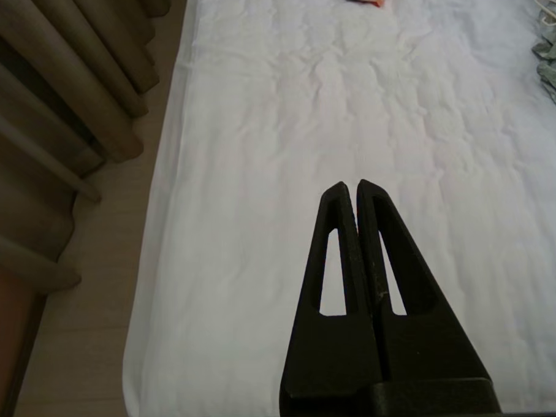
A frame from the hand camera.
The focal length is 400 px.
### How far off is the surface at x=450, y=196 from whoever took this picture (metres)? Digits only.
0.567

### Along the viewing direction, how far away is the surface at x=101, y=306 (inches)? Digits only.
52.4

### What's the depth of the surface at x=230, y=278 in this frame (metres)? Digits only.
0.580

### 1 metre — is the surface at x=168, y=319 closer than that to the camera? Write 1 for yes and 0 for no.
1

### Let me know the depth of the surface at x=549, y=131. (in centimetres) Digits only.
57.9

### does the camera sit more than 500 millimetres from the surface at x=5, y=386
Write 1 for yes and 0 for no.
1

